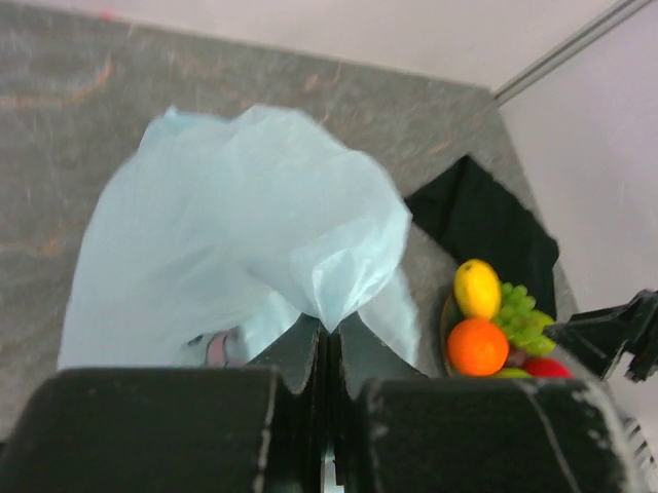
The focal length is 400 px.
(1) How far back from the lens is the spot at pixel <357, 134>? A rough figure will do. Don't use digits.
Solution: Six hundred nine millimetres
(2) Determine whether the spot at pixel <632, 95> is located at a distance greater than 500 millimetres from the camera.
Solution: Yes
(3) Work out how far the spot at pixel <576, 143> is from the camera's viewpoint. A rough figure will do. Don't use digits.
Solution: Eight hundred two millimetres
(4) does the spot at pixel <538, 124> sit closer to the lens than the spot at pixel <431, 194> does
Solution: No
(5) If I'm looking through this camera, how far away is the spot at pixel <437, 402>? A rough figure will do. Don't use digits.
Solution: Thirty-two millimetres
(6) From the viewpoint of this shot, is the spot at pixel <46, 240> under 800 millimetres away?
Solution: Yes
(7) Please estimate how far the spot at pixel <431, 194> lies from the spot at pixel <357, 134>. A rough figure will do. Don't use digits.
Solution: One hundred fifty-one millimetres
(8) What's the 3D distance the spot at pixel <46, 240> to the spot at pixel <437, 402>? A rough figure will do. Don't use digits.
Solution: Four hundred fourteen millimetres
